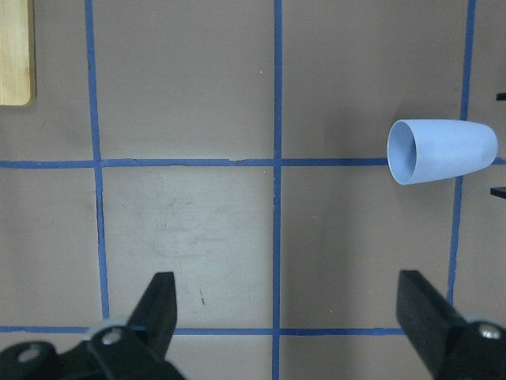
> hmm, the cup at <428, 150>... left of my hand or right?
right
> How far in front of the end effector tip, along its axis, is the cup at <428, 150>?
The cup at <428, 150>: 0.265 m.
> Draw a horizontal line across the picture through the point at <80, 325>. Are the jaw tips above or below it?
In the picture, the jaw tips are above the point at <80, 325>.
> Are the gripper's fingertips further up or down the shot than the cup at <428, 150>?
In the shot, the gripper's fingertips appear further down.
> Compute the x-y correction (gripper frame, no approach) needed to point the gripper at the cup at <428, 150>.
The gripper should go 0.169 m right and 0.028 m up.
